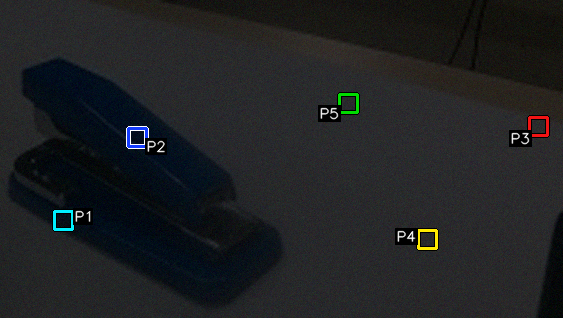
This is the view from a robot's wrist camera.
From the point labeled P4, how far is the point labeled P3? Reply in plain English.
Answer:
Around 142 mm, point to point.
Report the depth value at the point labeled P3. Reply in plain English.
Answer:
Roughly 377 mm.
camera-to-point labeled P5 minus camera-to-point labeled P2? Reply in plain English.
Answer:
About 146 mm further away.
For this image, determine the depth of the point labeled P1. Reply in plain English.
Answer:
258 mm, roughly.
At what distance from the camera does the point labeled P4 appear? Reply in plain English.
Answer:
It's roughly 275 mm from the lens.
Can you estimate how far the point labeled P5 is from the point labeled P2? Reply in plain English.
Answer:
177 mm
